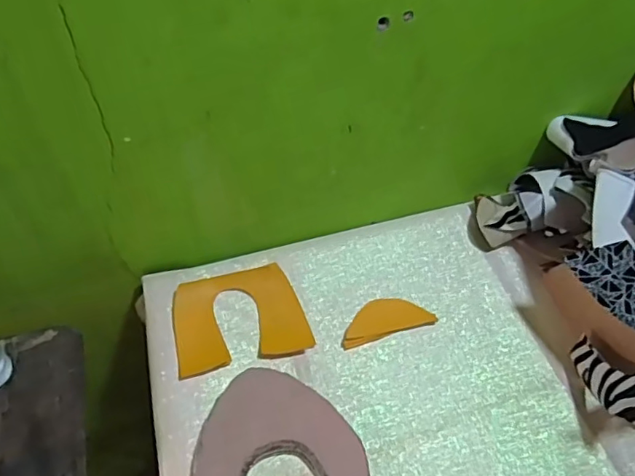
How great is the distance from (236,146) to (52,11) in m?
0.204

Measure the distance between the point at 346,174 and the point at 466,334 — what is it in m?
0.233

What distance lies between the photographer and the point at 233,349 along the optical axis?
617mm

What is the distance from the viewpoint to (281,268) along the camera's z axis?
68.6 centimetres

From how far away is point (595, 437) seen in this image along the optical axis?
0.554 metres

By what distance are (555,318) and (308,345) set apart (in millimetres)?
290

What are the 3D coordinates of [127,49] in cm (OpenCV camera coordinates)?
(-15.8, -15.8, 46.7)

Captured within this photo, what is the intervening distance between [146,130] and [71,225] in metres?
0.155

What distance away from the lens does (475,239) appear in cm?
70.5

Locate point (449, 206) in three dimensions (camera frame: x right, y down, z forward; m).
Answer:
(0.184, -0.044, 0.758)

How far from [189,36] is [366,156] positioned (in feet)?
0.795

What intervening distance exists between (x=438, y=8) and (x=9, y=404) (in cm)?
60.0

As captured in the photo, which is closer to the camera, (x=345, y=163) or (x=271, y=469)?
(x=271, y=469)

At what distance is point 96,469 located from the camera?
1.156m

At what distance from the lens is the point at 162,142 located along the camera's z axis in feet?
1.799

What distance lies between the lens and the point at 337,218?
71.4cm

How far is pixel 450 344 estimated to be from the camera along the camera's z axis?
624 mm

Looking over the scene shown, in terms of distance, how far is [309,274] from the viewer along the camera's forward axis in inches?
26.85

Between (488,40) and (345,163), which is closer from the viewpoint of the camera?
(488,40)

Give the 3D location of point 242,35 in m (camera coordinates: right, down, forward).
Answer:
(-0.066, -0.179, 0.489)
